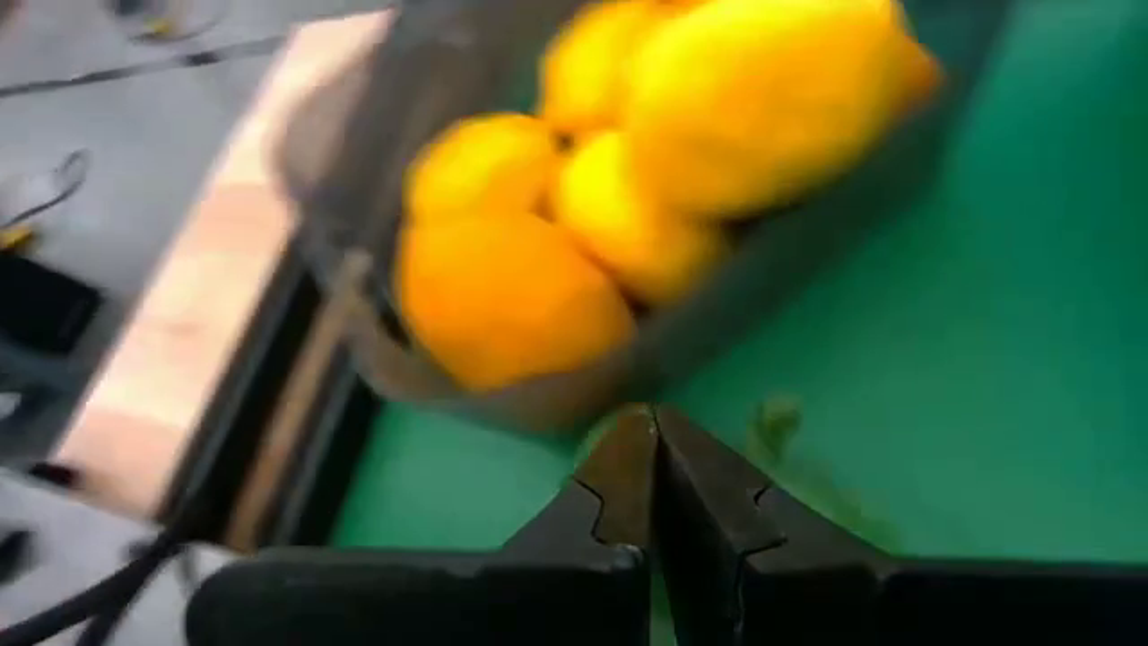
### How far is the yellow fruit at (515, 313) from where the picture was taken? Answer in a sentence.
Measured from the camera, the yellow fruit at (515, 313) is 15.4 centimetres away.

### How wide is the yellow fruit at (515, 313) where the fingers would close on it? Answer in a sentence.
Measured across, the yellow fruit at (515, 313) comes to 5.6 centimetres.

